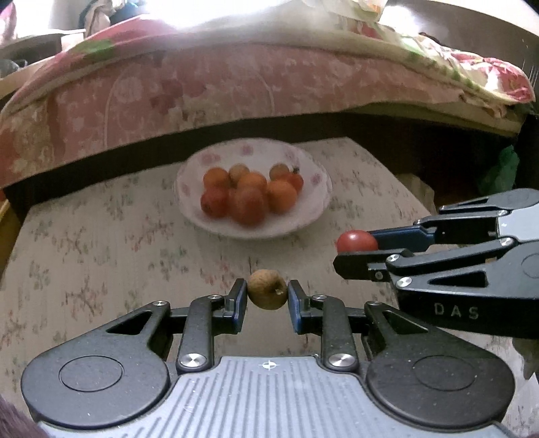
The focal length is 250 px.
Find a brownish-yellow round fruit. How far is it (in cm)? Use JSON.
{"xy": [266, 286], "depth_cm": 14.4}
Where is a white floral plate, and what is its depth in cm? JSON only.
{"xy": [259, 154], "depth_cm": 34.2}
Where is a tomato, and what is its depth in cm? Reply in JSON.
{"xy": [352, 241], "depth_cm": 16.3}
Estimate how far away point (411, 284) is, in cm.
9.2
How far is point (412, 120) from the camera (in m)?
0.459
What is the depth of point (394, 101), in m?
0.404
